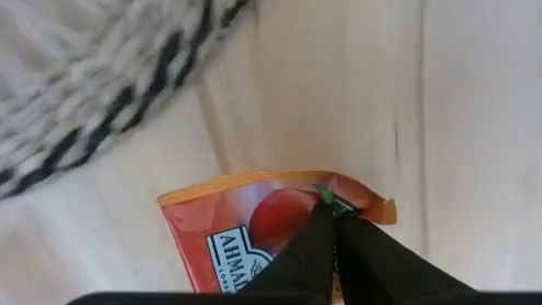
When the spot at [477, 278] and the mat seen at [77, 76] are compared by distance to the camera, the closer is the mat seen at [77, 76].
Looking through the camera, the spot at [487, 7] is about 4.0 in away.
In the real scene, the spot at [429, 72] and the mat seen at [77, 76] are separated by 4.2 in, point to point.
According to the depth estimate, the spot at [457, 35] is 4.1 in from the camera.
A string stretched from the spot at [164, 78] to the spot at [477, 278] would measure 5.7 in.
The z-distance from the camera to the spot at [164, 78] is 4.4 in.
